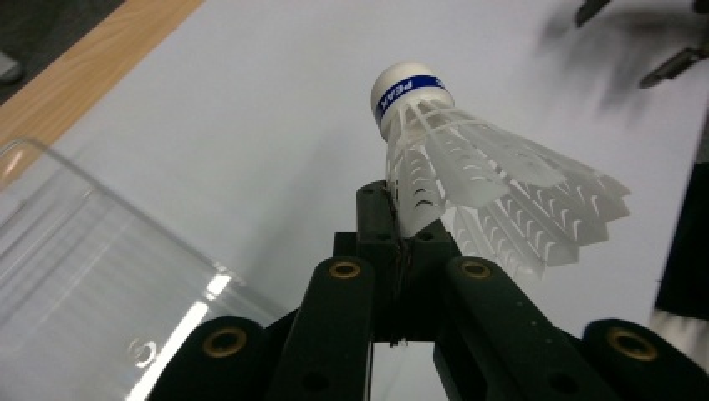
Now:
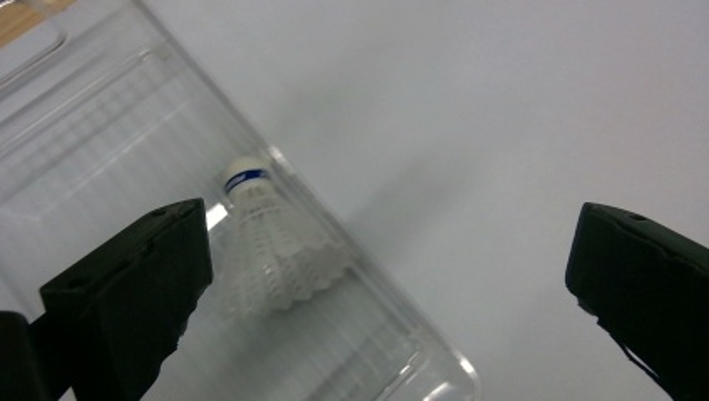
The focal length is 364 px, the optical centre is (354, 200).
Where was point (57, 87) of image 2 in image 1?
[21, 238]
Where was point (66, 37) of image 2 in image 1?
[25, 201]
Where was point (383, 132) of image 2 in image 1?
[278, 207]
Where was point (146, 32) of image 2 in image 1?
[86, 180]
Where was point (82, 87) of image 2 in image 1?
[42, 233]
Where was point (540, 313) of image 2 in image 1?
hidden
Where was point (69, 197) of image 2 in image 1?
[43, 321]
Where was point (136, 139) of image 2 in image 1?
[91, 261]
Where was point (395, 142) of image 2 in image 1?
[288, 211]
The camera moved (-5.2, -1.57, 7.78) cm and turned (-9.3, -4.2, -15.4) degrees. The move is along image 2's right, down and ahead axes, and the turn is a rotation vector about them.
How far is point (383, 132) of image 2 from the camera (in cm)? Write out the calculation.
In image 1: (278, 207)
Lens distortion: small
Corrected for the turn = (278, 207) rotated by (9.3, 4.2, 15.4) degrees = (313, 131)
Shift in x = 313 - 383 = -70 px
Pixels from centre = 313 - 354 = -41 px
Depth = (focal length * move right - pixels from centre * move ahead) / shift = (364 * (-5.2) - (-41) * 7.78) / (-70) = (-1892.8 - (-318.98)) / (-70) = -1573.82 / (-70) = 22.5 cm
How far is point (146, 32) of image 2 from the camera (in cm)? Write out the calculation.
In image 1: (86, 180)
Lens distortion: small
Corrected for the turn = (86, 180) rotated by (9.3, 4.2, 15.4) degrees = (138, 56)
Shift in y = 56 - 32 = 24 px
Pixels from centre = 56 - 200 = -144 px
Depth = (focal length * move down - pixels from centre * move ahead) / shift = (364 * (-1.57) - (-144) * 7.78) / 24 = (-571.48 - (-1120.32)) / 24 = 548.84 / 24 = 22.9 cm
